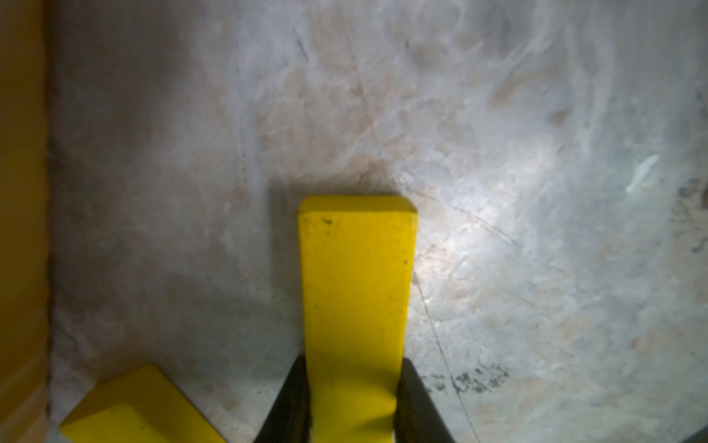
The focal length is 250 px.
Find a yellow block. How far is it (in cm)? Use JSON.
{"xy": [350, 379], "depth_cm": 7.6}
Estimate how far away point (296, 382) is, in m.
0.077
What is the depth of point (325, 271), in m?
0.064
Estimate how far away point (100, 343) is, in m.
0.090
